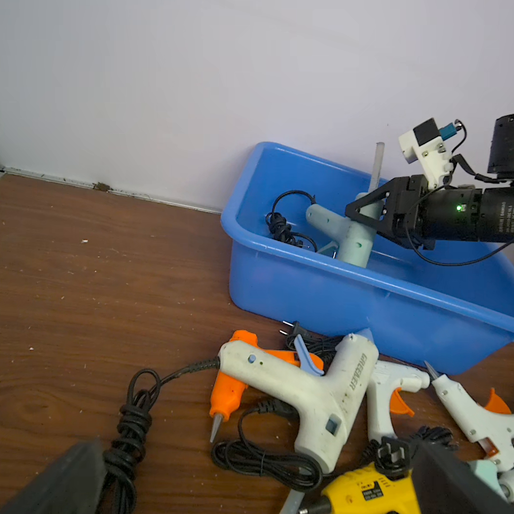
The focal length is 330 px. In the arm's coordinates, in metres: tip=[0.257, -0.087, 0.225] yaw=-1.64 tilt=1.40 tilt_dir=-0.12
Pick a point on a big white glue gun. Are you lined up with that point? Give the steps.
Big white glue gun: at (326, 398)
Spot straight below the gripper: below the image
Error right in the image ≈ 0.121 m
Error up in the image ≈ 0.129 m
Image right, in the arm's axes = (cos(yaw), sin(yaw)) = (cos(-1.64), sin(-1.64)) = (-0.069, -0.998)
Image up, in the arm's axes = (-sin(yaw), cos(yaw)) = (0.998, -0.069)
Move = error right · image right + error up · image up = 0.121 · (-0.069, -0.998) + 0.129 · (0.998, -0.069) = (0.120, -0.130) m
Target = tip + move = (0.257, -0.087) + (0.120, -0.130) = (0.377, -0.217) m
Distance to move = √(0.120² + (-0.130)²) = 0.177 m
Lined up (within 0.02 m)? 0.177 ≥ 0.02, so no
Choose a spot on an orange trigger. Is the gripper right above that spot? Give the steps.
Orange trigger: at (397, 406)
Spot straight below the gripper: below the image
Error right in the image ≈ 0.229 m
Error up in the image ≈ 0.157 m
Image right, in the arm's axes = (cos(yaw), sin(yaw)) = (cos(-1.64), sin(-1.64)) = (-0.069, -0.998)
Image up, in the arm's axes = (-sin(yaw), cos(yaw)) = (0.998, -0.069)
Move = error right · image right + error up · image up = 0.229 · (-0.069, -0.998) + 0.157 · (0.998, -0.069) = (0.141, -0.239) m
Target = tip + move = (0.257, -0.087) + (0.141, -0.239) = (0.398, -0.326) m
Distance to move = √(0.141² + (-0.239)²) = 0.277 m
Lined up (within 0.02 m)? 0.277 ≥ 0.02, so no
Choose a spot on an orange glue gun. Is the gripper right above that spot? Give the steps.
Orange glue gun: at (229, 388)
Spot straight below the gripper: below the image
Error right in the image ≈ 0.031 m
Error up in the image ≈ 0.140 m
Image right, in the arm's axes = (cos(yaw), sin(yaw)) = (cos(-1.64), sin(-1.64)) = (-0.069, -0.998)
Image up, in the arm's axes = (-sin(yaw), cos(yaw)) = (0.998, -0.069)
Move = error right · image right + error up · image up = 0.031 · (-0.069, -0.998) + 0.140 · (0.998, -0.069) = (0.138, -0.041) m
Target = tip + move = (0.257, -0.087) + (0.138, -0.041) = (0.395, -0.128) m
Distance to move = √(0.138² + (-0.041)²) = 0.144 m
Lined up (within 0.02 m)? 0.144 ≥ 0.02, so no
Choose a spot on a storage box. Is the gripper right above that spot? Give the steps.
Storage box: at (440, 315)
Spot straight below the gripper: below the image
Error right in the image ≈ 0.255 m
Error up in the image ≈ 0.215 m
Image right, in the arm's axes = (cos(yaw), sin(yaw)) = (cos(-1.64), sin(-1.64)) = (-0.069, -0.998)
Image up, in the arm's axes = (-sin(yaw), cos(yaw)) = (0.998, -0.069)
Move = error right · image right + error up · image up = 0.255 · (-0.069, -0.998) + 0.215 · (0.998, -0.069) = (0.197, -0.269) m
Target = tip + move = (0.257, -0.087) + (0.197, -0.269) = (0.454, -0.356) m
Distance to move = √(0.197² + (-0.269)²) = 0.333 m
Lined up (within 0.02 m)? 0.333 ≥ 0.02, so no
